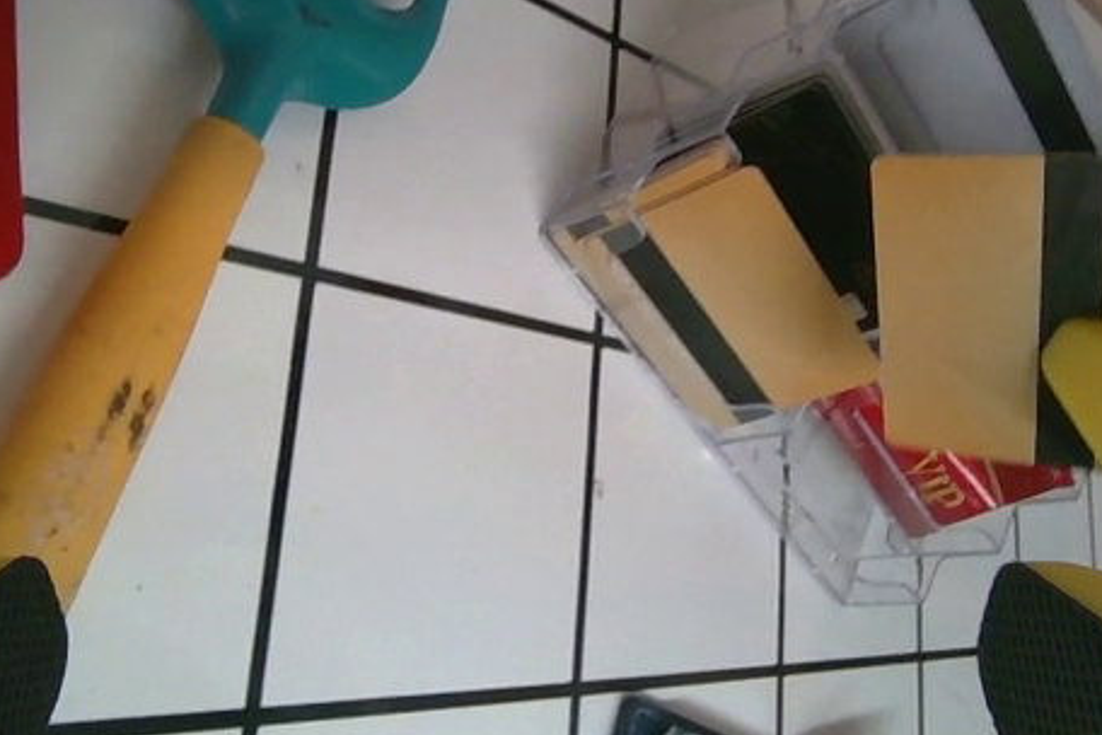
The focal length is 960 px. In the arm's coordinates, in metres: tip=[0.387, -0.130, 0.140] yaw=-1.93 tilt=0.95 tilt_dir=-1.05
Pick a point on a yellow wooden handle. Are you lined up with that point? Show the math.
Yellow wooden handle: at (54, 482)
Spot straight below the gripper: (115, 538)
Error right in the image ~ -0.013 m
Error up in the image ~ 0.010 m
Image right, in the arm's axes = (cos(yaw), sin(yaw)) = (cos(-1.93), sin(-1.93)) = (-0.352, -0.936)
Image up, in the arm's axes = (-sin(yaw), cos(yaw)) = (0.936, -0.352)
Move = error right * image right + error up * image up = -0.013 * (-0.352, -0.936) + 0.010 * (0.936, -0.352) = (0.014, 0.009) m
New position = tip + move = (0.387, -0.130) + (0.014, 0.009) = (0.401, -0.121) m
Length of the move = sqrt(0.014**2 + 0.009**2) = 0.017 m
Lined up (within 0.02 m)? 0.017 < 0.02, so yes
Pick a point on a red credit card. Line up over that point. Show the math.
Red credit card: at (929, 487)
Spot straight below the gripper: (115, 538)
Error right in the image ~ 0.271 m
Error up in the image ~ 0.007 m
Image right, in the arm's axes = (cos(yaw), sin(yaw)) = (cos(-1.93), sin(-1.93)) = (-0.352, -0.936)
Image up, in the arm's axes = (-sin(yaw), cos(yaw)) = (0.936, -0.352)
Move = error right * image right + error up * image up = 0.271 * (-0.352, -0.936) + 0.007 * (0.936, -0.352) = (-0.089, -0.256) m
New position = tip + move = (0.387, -0.130) + (-0.089, -0.256) = (0.298, -0.386) m
Length of the move = sqrt((-0.089)**2 + (-0.256)**2) = 0.271 m
Already lined up (within 0.02 m)? 0.271 >= 0.02, so no
